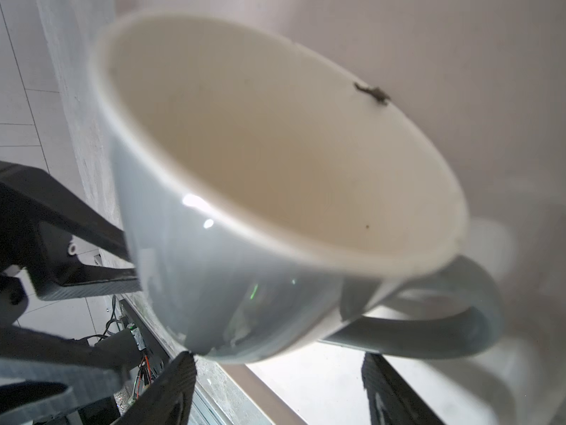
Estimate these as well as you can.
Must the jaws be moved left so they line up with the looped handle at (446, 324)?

no

